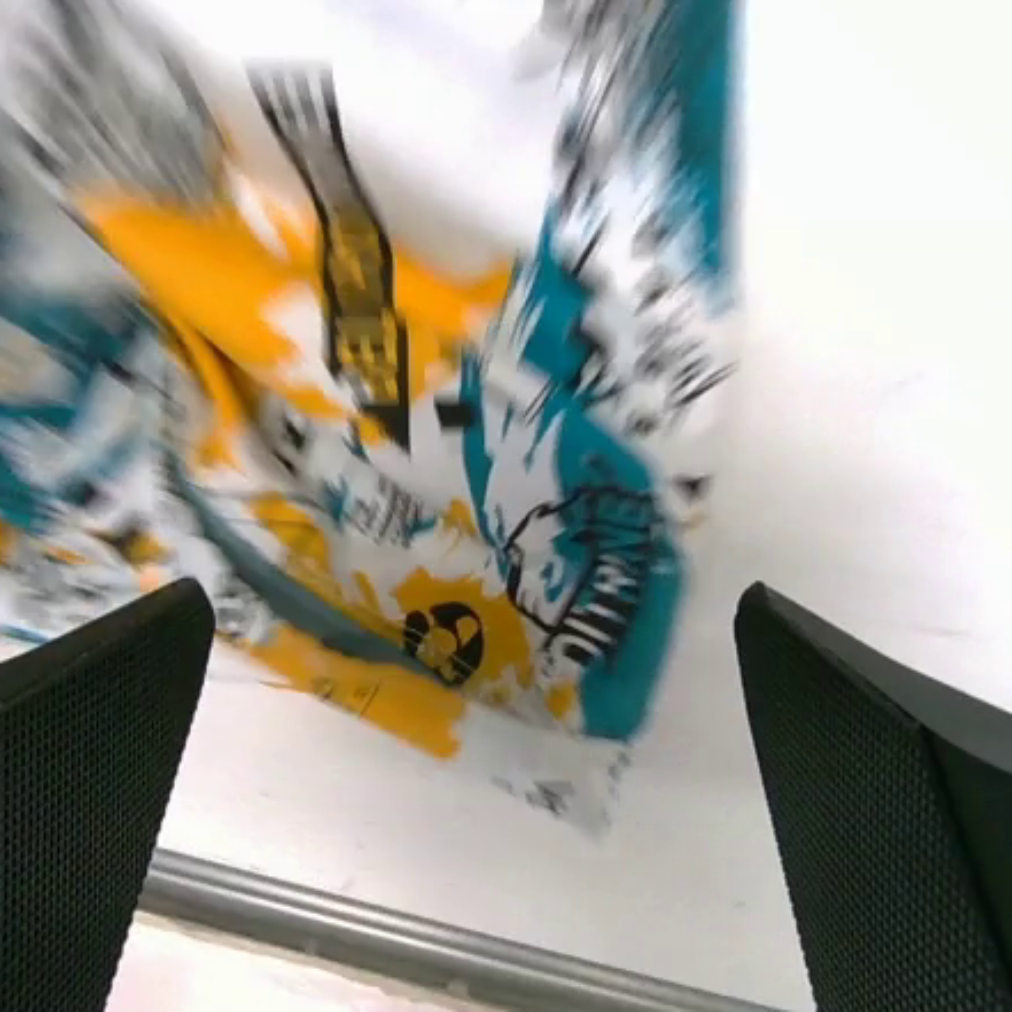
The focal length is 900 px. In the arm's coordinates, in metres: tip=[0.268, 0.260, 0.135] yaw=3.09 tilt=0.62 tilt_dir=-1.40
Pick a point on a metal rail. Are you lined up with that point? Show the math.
Metal rail: at (464, 960)
Where the gripper would land if lowered vertically: (553, 437)
Offset right in the picture ≈ -0.029 m
Offset up in the picture ≈ -0.211 m
Picture right, in the arm's axes = (cos(yaw), sin(yaw)) = (cos(3.09), sin(3.09)) = (-0.999, 0.052)
Picture up, in the arm's axes = (-sin(yaw), cos(yaw)) = (-0.052, -0.999)
Move = offset right × picture right + offset up × picture up = -0.029 × (-0.999, 0.052) + (-0.211) × (-0.052, -0.999) = (0.040, 0.209) m
Goal = tip + move = (0.268, 0.260) + (0.040, 0.209) = (0.308, 0.469) m
Distance to move = √(0.040² + 0.209²) = 0.213 m
Lined up (within 0.02 m)? 0.213 ≥ 0.02, so no
